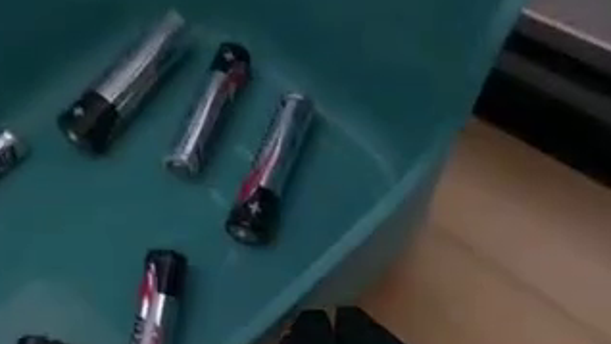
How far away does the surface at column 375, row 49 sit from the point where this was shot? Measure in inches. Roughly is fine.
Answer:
6 inches
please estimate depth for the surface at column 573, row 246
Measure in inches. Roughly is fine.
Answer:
6 inches
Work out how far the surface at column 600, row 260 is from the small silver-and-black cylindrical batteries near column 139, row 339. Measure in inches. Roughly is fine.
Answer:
4 inches
